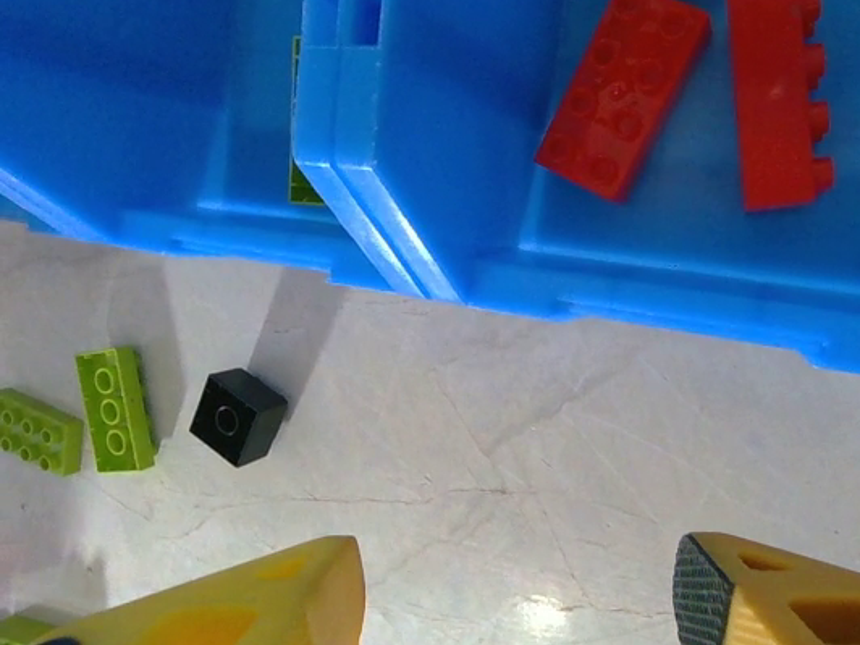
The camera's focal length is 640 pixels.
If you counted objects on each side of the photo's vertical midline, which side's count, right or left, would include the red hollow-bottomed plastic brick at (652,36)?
right
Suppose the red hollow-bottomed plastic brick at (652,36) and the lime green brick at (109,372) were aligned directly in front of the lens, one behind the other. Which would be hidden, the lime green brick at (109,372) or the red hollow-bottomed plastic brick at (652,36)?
the lime green brick
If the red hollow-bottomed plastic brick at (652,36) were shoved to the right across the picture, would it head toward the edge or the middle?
the edge
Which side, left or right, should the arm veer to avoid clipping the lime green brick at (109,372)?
right
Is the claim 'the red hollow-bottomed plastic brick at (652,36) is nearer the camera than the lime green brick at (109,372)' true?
yes
